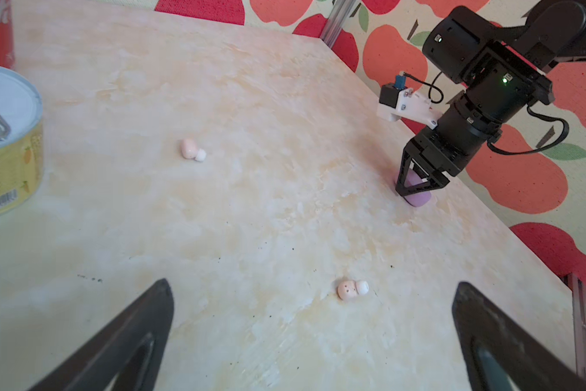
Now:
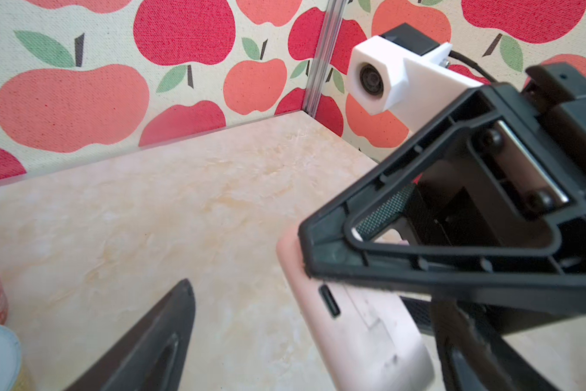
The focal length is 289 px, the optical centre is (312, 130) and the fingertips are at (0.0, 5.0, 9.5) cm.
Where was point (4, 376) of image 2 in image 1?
[23, 117]
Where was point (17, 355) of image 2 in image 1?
[37, 106]
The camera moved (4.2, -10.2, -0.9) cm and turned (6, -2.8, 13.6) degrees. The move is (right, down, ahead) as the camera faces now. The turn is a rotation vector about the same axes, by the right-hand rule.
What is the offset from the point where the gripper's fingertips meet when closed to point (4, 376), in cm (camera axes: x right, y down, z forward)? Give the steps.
Same point in image 1: (23, 117)
Lens distortion: small, but non-square pixels can throw off triangulation
Estimated depth ≈ 19.0 cm
Right of the camera ≈ -20.2 cm
Down from the camera ≈ 15.1 cm
From the fingertips = (right, down, depth) - fingertips = (-20.2, 15.1, 19.0) - (0.0, 5.0, 9.5) = (-20.2, 10.1, 9.5) cm
Would the fingertips close on that exact spot? no
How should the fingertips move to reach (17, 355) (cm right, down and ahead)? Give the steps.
Same point in image 1: (37, 106)
Lens distortion: small, but non-square pixels can throw off triangulation
Estimated depth ≈ 19.9 cm
Right of the camera ≈ -20.3 cm
Down from the camera ≈ 14.5 cm
From the fingertips = (right, down, depth) - fingertips = (-20.3, 14.5, 19.9) - (0.0, 5.0, 9.5) = (-20.3, 9.5, 10.4) cm
Would the fingertips close on that exact spot? no
